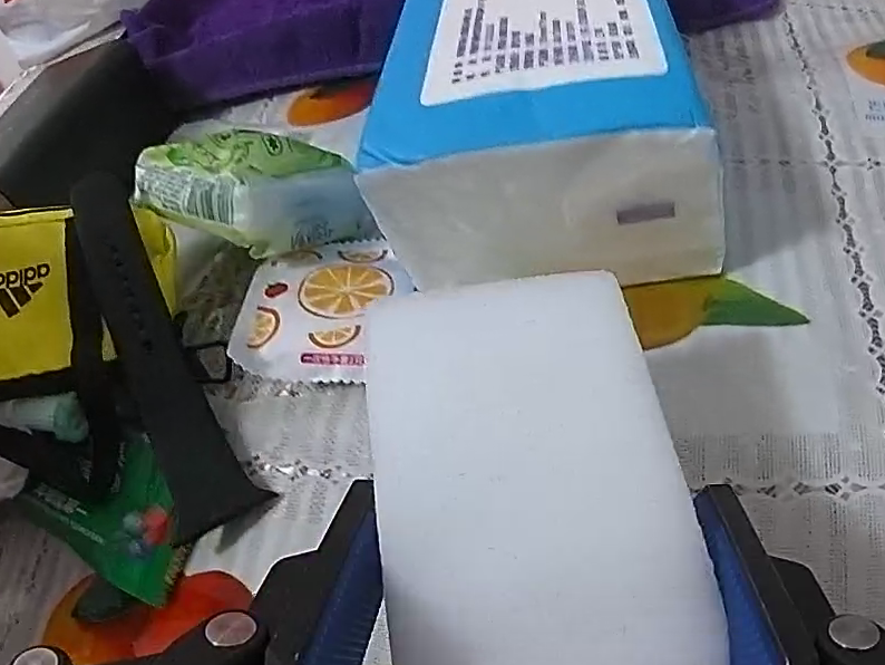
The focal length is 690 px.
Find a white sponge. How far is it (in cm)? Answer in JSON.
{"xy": [543, 558], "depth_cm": 10.1}
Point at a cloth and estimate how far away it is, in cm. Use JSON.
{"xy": [246, 29], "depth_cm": 28.5}
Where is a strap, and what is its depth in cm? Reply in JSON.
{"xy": [48, 458], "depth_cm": 15.7}
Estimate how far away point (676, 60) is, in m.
0.164
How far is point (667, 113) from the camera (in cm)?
15.2
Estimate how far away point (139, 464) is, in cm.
17.3
